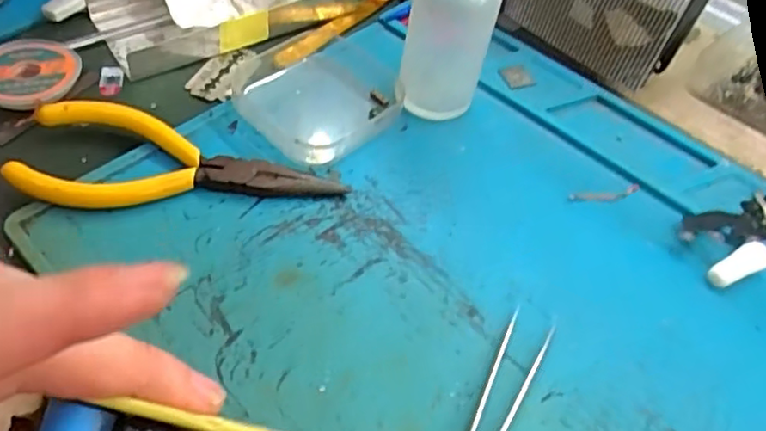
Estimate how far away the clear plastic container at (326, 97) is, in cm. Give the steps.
Edge pixels: (263, 137), (393, 76)
Real size ≈ 6.4 cm
Apparent size = sqrt((393 - 263)^2 + (137 - 76)^2) = 144 px
Focal length ≈ 660 px
Depth = focal length * real size / apparent size = 660 * 6.4 / 144 = 29.3 cm
